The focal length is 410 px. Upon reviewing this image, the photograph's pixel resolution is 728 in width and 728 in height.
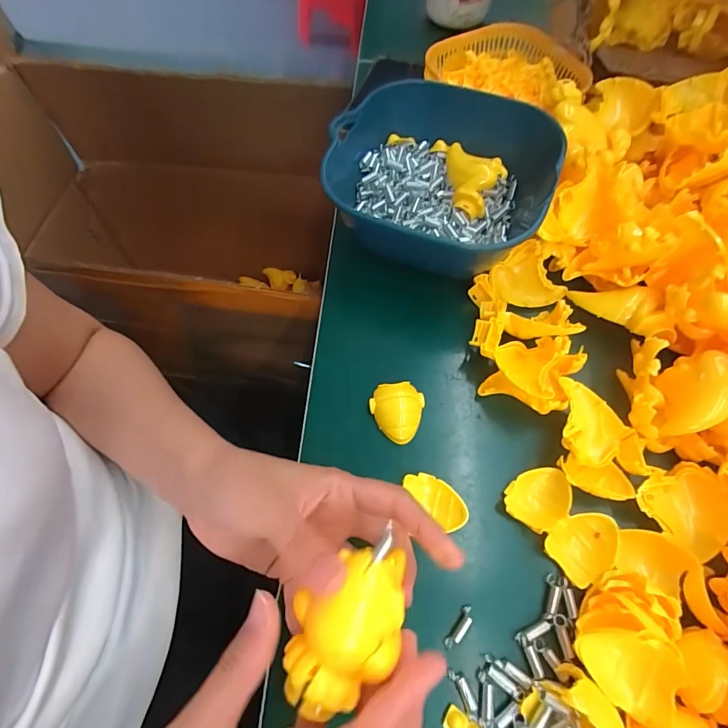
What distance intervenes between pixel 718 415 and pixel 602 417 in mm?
64

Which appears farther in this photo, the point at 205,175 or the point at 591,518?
the point at 205,175

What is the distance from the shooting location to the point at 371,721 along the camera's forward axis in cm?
15.6

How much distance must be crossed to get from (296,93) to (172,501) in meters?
0.558

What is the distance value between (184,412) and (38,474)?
0.297ft

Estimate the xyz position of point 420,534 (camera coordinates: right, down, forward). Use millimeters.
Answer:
(28, 85, 206)

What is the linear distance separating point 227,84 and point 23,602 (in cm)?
62.3

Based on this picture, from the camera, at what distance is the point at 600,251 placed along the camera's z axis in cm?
33.1

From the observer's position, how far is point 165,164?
2.429ft

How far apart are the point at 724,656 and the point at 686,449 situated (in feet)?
0.397

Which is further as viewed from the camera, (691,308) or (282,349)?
(282,349)

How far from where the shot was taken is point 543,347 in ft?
1.019

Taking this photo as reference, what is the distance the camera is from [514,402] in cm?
32.1

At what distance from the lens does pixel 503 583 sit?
0.260 metres

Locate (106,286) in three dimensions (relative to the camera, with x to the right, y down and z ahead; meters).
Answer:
(-0.269, -0.081, 0.432)

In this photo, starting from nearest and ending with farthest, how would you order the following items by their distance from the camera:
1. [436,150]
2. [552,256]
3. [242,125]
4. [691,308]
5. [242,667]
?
[242,667] < [691,308] < [552,256] < [436,150] < [242,125]

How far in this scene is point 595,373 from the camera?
33.6 centimetres

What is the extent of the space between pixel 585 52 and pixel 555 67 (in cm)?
2.9

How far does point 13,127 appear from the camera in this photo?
627 mm

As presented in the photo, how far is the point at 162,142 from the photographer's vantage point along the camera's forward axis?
70.1cm

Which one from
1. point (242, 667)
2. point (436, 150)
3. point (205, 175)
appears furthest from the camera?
point (205, 175)

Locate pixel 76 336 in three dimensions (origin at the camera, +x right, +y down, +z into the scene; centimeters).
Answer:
(-22.8, -2.1, 32.7)

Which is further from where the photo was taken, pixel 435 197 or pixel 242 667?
pixel 435 197
